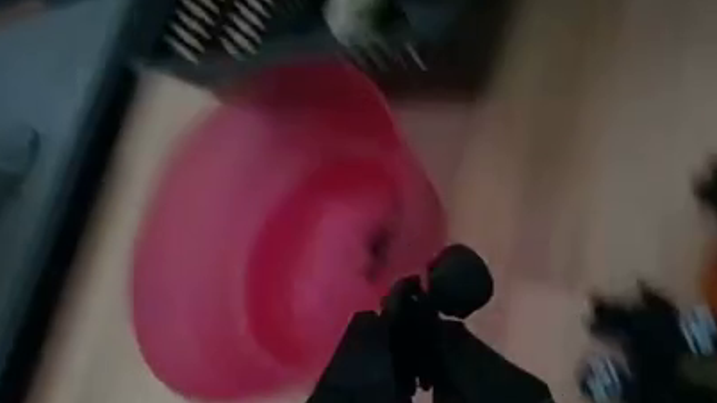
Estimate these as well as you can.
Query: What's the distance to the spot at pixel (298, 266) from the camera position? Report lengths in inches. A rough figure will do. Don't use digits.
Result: Nine inches.
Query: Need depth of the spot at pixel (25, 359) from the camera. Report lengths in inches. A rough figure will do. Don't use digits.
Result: Twelve inches.
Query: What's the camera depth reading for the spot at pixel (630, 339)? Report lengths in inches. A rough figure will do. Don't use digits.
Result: Five inches.
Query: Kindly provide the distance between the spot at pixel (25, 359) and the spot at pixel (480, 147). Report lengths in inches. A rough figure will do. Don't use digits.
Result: Ten inches.
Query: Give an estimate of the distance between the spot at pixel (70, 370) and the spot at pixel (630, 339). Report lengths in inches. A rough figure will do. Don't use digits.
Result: Ten inches.
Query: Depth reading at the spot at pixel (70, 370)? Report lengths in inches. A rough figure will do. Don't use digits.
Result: Eleven inches.
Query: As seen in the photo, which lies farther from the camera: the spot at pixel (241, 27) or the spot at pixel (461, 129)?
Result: The spot at pixel (241, 27).
